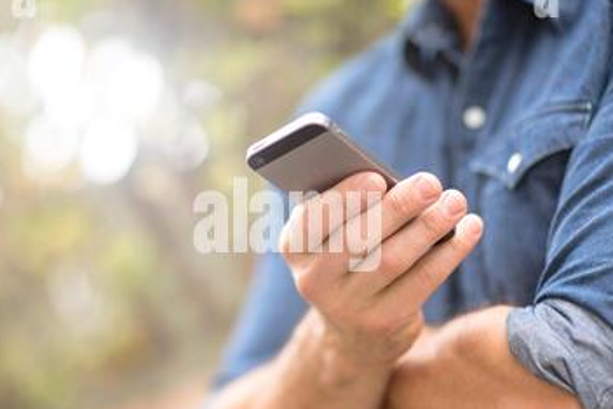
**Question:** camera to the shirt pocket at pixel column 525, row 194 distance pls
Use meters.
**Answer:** It's roughly 0.846 meters from the lens.

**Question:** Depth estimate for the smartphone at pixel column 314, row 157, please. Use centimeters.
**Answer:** The smartphone at pixel column 314, row 157 sits about 75.4 centimeters away.

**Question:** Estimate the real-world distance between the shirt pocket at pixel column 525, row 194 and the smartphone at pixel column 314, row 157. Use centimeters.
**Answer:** The distance is about 15.0 centimeters.

